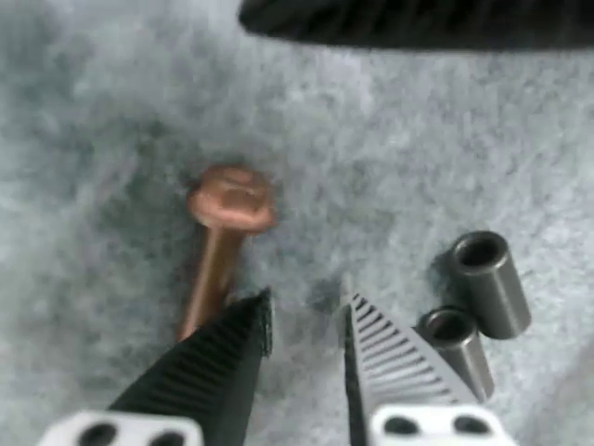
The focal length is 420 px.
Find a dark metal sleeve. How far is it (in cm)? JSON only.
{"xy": [481, 260], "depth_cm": 12.7}
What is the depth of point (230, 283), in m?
0.117
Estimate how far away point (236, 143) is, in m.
0.105
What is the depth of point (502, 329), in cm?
13.2
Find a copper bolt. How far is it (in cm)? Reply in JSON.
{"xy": [229, 202], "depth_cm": 10.2}
